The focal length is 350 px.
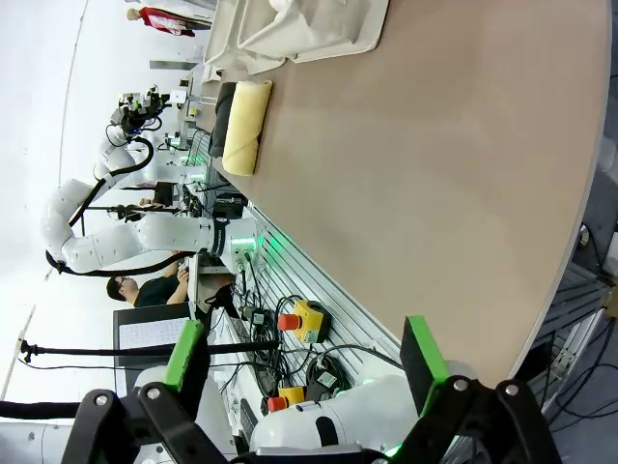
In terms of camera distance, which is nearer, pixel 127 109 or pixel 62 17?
pixel 127 109

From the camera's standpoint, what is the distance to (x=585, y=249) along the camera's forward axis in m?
0.82

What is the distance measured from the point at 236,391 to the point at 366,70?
1.11m

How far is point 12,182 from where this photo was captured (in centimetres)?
393.3

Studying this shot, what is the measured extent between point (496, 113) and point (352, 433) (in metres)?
0.44

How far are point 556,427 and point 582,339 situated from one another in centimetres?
35.6

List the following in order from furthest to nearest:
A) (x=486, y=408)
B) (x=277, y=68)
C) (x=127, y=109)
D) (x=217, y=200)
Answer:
(x=217, y=200), (x=127, y=109), (x=277, y=68), (x=486, y=408)

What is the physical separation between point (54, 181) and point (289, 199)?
5501mm

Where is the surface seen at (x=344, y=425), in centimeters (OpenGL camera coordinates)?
(5.0, -26.8, -45.2)

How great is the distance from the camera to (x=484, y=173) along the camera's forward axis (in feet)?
0.90

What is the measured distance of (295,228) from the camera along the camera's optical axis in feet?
1.95

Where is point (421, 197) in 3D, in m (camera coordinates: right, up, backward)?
(0.114, 0.042, -0.342)

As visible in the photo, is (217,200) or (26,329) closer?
(217,200)

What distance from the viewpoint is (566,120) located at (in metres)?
0.20

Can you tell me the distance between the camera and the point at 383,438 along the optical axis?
45.5 cm

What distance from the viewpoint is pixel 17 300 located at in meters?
3.42

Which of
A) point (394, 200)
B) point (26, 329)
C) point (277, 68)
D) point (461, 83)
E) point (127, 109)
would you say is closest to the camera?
point (461, 83)

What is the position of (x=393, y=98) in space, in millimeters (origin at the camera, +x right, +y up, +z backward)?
(98, 164, -378)

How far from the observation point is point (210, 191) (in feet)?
7.16

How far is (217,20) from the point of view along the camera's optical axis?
0.79 metres

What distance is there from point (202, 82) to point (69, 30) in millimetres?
3571

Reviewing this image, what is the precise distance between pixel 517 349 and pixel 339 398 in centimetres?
33.8

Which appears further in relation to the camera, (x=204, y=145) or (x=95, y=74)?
(x=95, y=74)
